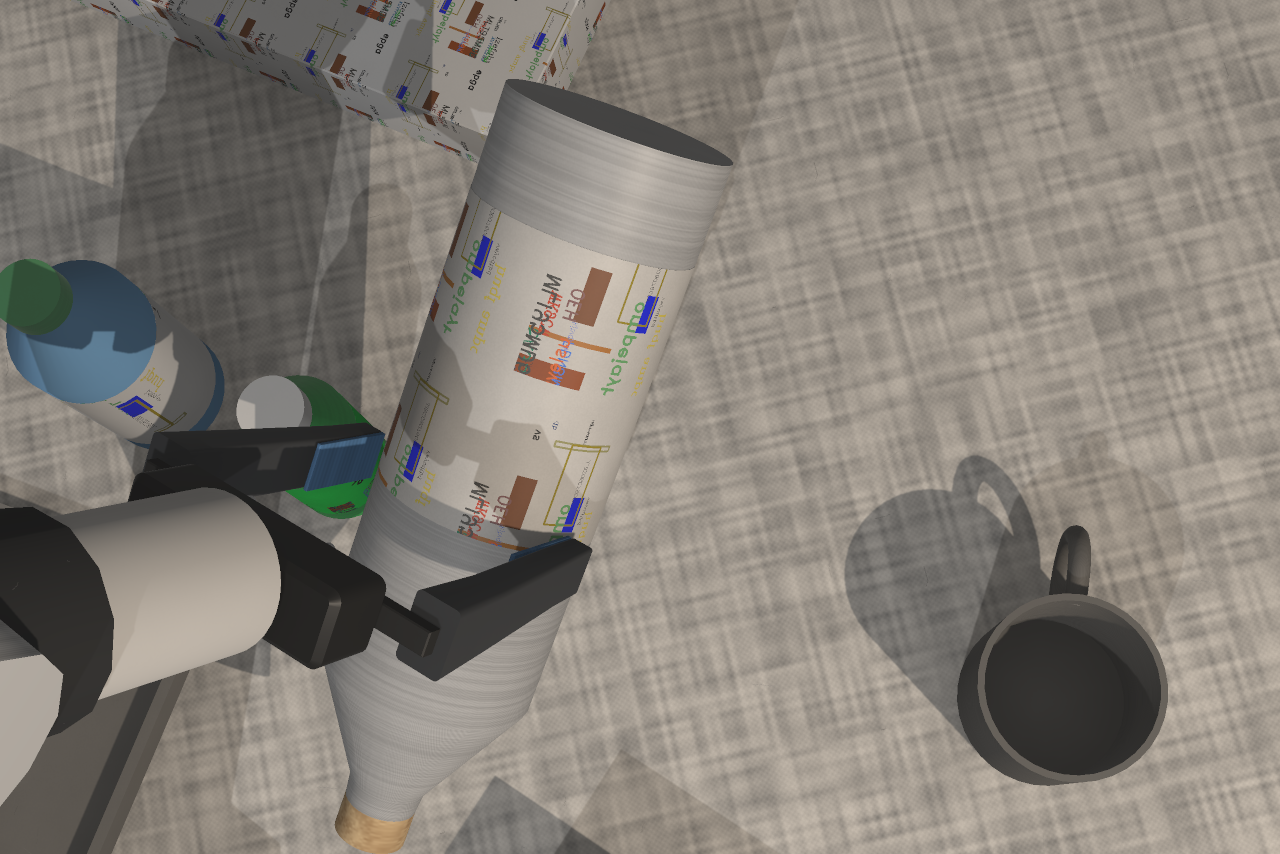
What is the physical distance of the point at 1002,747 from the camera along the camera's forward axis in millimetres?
710

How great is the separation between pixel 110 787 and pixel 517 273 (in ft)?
1.29

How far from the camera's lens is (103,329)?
2.390 feet

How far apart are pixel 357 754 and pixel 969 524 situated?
32.6 centimetres

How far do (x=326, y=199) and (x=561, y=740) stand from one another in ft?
1.02

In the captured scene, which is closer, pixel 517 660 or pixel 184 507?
pixel 184 507

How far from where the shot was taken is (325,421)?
2.428ft

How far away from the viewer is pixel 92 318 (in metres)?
0.72

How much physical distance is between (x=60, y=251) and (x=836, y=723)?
476 mm

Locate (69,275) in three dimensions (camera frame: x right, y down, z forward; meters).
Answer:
(-0.250, -0.067, 0.726)

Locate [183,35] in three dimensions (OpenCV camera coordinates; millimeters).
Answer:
(-244, -210, 886)

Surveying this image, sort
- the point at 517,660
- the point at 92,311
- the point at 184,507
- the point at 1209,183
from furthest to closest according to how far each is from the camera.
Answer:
the point at 1209,183
the point at 92,311
the point at 517,660
the point at 184,507

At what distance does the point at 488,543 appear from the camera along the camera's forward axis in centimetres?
60.4

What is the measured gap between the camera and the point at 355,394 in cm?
85.2

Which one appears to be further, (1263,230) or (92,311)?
(1263,230)

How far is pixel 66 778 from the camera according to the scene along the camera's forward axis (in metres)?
0.81

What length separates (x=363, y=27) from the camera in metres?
0.84
